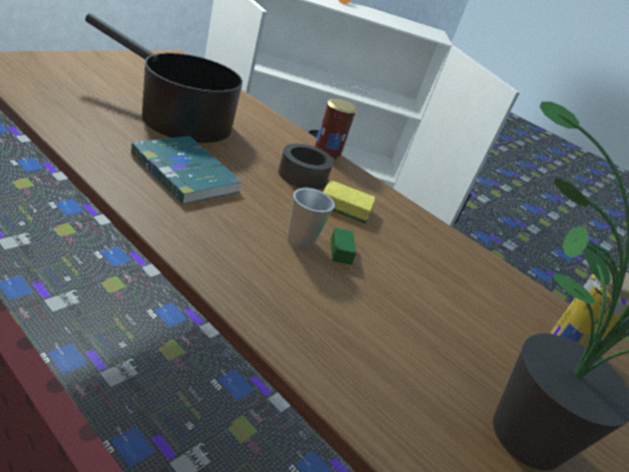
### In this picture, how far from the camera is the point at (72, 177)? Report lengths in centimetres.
89.2 cm

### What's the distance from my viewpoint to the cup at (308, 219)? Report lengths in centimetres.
82.9 cm

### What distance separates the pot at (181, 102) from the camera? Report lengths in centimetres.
102.3 cm

